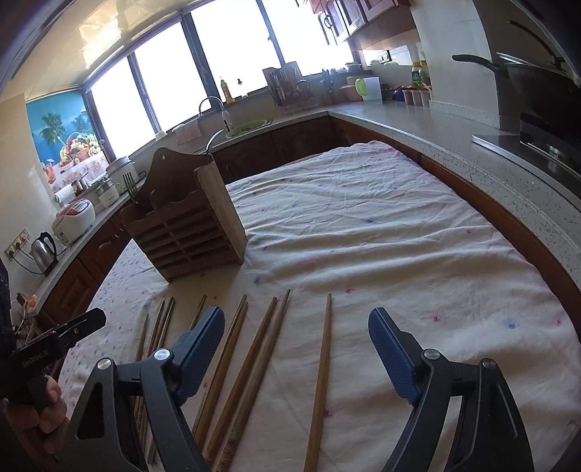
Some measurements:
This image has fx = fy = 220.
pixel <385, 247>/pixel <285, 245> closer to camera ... Pixel <385, 247>
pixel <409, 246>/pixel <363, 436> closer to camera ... Pixel <363, 436>
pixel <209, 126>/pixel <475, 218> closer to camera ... Pixel <475, 218>
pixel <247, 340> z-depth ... 20.1 centimetres
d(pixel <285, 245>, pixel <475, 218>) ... 26.5 centimetres
